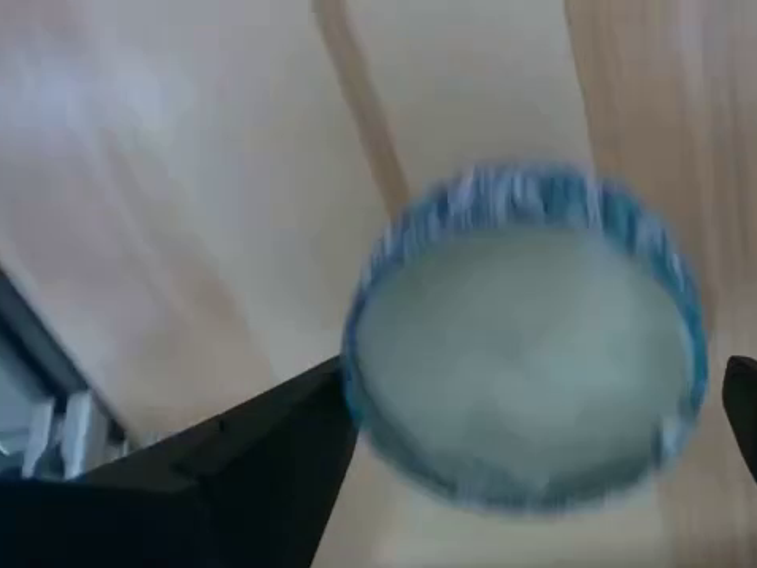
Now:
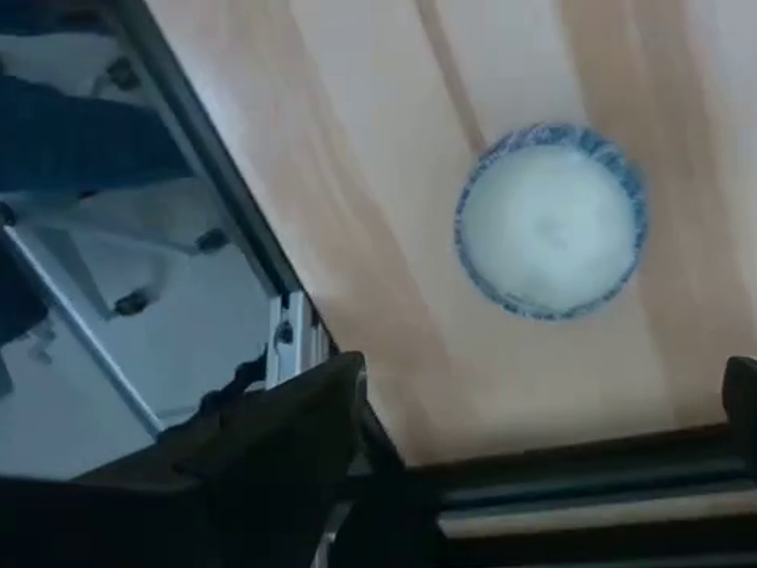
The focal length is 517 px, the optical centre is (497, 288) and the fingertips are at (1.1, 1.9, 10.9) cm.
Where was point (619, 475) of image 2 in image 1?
out of view
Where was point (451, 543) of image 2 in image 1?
out of view
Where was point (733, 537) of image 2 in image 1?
out of view
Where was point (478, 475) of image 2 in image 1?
out of view
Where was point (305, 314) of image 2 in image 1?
[94, 427]
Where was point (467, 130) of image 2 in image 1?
[381, 172]
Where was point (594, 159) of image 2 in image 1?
[635, 252]
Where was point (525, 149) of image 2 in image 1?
[492, 229]
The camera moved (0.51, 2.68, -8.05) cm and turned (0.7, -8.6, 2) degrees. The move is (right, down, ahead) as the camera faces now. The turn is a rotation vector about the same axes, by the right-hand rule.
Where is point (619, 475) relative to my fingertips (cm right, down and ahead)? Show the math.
In image 1: out of view, so can't triangulate
Depth ≈ 22.7 cm
Right of the camera = (x − centre x) × depth ÷ focal length = (619 − 497) × 22.7 ÷ 517 = 5.4 cm
Down from the camera = (y − centre y) × depth ÷ focal length = (475 − 288) × 22.7 ÷ 517 = 8.2 cm
Offset = (right, down, depth) − fingertips = (5.4, 8.2, 22.7) − (1.1, 1.9, 10.9) = (4.3, 6.3, 11.8) cm
Between the fingers? no
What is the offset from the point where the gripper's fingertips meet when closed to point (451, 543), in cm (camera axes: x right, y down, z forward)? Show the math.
In image 1: out of view, so can't triangulate
Depth ≈ 27.1 cm
Right of the camera = (x − centre x) × depth ÷ focal length = (451 − 497) × 27.1 ÷ 517 = -2.4 cm
Down from the camera = (y − centre y) × depth ÷ focal length = (543 − 288) × 27.1 ÷ 517 = 13.4 cm
Offset = (right, down, depth) − fingertips = (-2.4, 13.4, 27.1) − (1.1, 1.9, 10.9) = (-3.5, 11.5, 16.2) cm
Between the fingers? no
